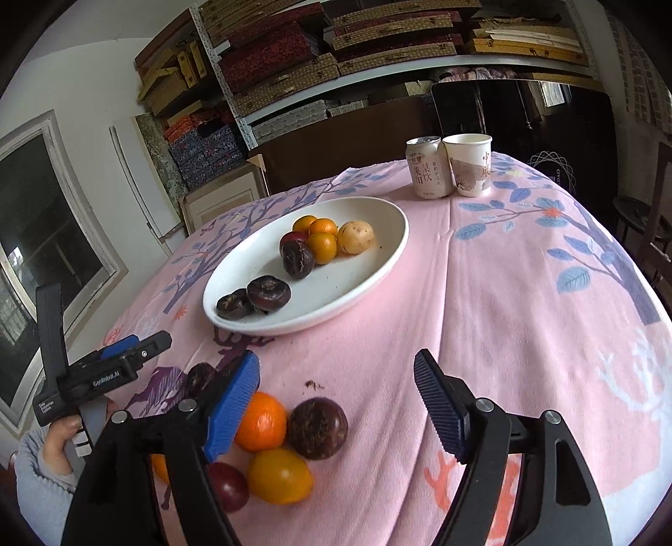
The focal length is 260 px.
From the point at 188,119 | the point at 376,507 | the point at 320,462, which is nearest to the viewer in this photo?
the point at 376,507

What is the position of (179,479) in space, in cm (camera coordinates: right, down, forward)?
(-3.9, 4.7, 4.1)

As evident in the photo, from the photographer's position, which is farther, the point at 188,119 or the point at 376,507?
the point at 188,119

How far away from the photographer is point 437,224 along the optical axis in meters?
0.300

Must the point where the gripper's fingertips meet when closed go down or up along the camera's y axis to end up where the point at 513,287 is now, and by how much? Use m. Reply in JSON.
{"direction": "up", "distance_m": 0.035}

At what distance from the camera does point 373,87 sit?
1010 mm

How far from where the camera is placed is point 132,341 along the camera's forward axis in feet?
0.790

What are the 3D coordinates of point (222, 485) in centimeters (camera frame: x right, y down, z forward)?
(-6.9, 12.0, 11.0)

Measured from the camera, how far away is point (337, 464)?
13.3 cm

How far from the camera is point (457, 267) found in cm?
22.7

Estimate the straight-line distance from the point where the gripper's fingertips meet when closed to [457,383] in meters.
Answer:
0.062

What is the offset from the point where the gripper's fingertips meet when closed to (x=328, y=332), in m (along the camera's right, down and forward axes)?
(-0.010, 0.004, 0.097)

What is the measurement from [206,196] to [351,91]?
0.991 m

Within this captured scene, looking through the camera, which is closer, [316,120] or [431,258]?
[431,258]

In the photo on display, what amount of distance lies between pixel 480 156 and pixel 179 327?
0.476m

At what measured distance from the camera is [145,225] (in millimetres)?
1176

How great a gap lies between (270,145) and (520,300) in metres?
1.283

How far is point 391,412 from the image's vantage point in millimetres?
151

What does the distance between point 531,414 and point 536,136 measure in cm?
252.8

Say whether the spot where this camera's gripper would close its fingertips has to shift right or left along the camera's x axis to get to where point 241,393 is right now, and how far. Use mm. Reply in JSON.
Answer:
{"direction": "left", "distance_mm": 39}

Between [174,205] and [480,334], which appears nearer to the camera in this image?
[480,334]

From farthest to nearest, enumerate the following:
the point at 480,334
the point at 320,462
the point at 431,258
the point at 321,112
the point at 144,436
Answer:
the point at 321,112
the point at 431,258
the point at 480,334
the point at 320,462
the point at 144,436

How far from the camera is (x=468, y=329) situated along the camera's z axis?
0.570ft

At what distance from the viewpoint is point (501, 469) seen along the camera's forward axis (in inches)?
1.71

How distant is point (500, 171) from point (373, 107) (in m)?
0.825

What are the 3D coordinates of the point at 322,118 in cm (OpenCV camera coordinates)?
(-7.1, -79.7, 103.9)

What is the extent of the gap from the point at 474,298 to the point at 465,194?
0.694 feet
